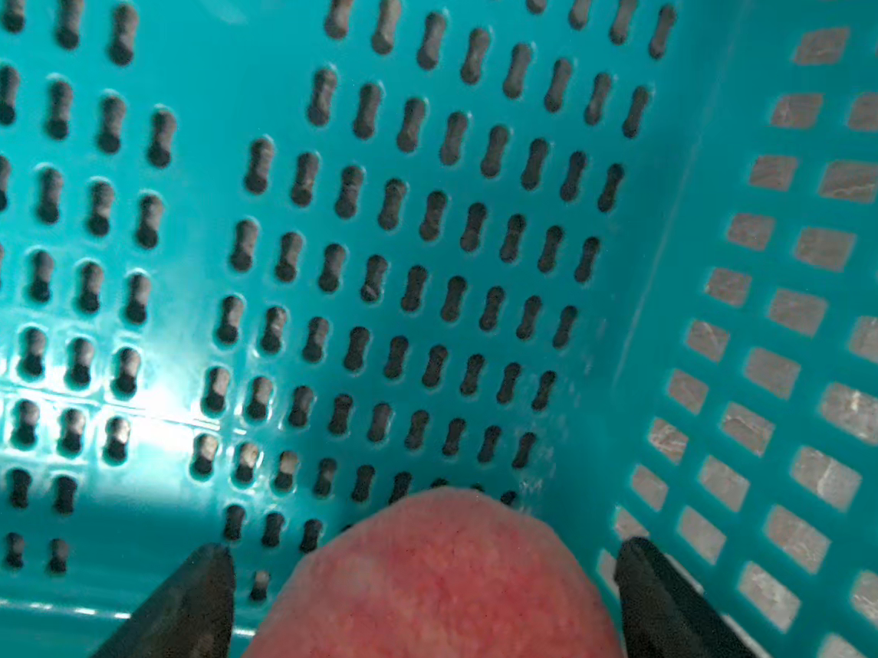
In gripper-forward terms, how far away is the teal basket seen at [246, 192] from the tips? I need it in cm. 4.0
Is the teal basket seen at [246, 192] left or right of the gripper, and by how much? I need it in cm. left by 3.7
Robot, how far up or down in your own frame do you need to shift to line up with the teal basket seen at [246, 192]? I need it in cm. up by 5.8
